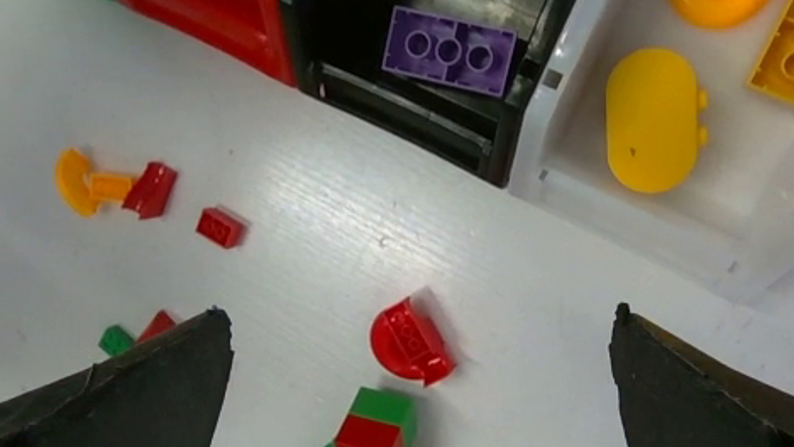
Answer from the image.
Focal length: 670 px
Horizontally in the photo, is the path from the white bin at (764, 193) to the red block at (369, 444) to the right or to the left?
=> left
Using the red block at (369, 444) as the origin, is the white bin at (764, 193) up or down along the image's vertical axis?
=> up
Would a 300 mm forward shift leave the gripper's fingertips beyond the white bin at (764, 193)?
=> yes
